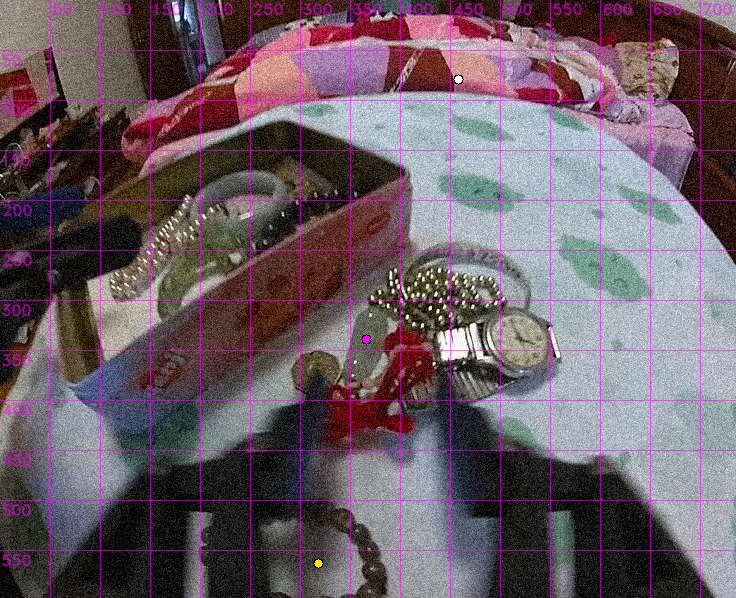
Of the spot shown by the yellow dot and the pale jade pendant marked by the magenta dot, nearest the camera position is the spot shown by the yellow dot.
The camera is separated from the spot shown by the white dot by 74cm.
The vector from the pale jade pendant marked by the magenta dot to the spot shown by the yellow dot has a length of 10cm.
